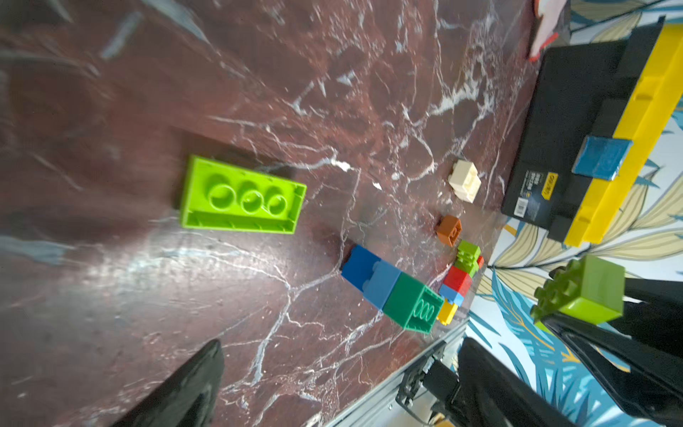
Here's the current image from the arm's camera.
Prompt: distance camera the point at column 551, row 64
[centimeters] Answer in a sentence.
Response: In this image, the depth of the point at column 551, row 64 is roughly 43.8 cm.

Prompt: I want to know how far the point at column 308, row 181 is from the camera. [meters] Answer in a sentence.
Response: The distance from the camera to the point at column 308, row 181 is 0.171 m.

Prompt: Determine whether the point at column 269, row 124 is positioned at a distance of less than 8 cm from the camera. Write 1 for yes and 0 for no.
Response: 0

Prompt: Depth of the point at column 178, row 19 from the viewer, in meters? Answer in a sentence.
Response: The distance between the lens and the point at column 178, row 19 is 0.100 m.

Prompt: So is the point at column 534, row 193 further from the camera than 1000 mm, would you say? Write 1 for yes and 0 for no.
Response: 0

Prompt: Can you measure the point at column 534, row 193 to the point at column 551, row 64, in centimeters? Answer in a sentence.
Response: As the crow flies, the point at column 534, row 193 to the point at column 551, row 64 is 23.5 cm.

